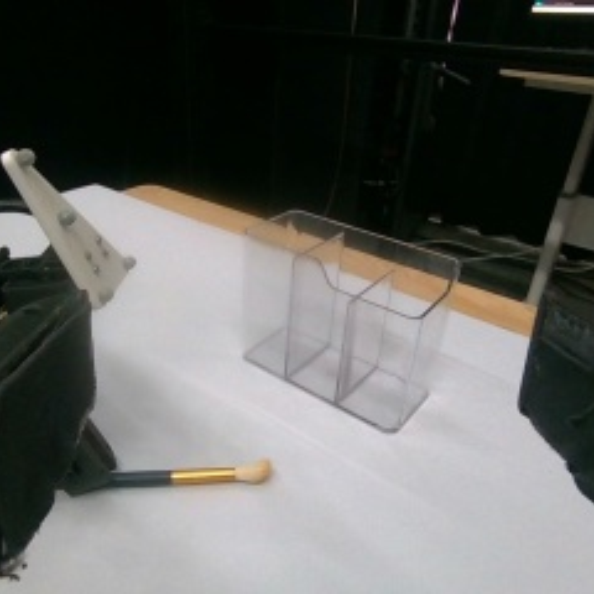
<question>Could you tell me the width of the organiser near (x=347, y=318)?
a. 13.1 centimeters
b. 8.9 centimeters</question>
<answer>a. 13.1 centimeters</answer>
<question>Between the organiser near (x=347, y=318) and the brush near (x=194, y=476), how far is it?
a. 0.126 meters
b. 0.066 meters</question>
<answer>a. 0.126 meters</answer>
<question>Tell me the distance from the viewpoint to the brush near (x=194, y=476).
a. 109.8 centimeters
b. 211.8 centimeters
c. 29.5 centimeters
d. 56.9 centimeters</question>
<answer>c. 29.5 centimeters</answer>
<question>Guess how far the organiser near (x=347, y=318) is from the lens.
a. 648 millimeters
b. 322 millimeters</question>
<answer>b. 322 millimeters</answer>
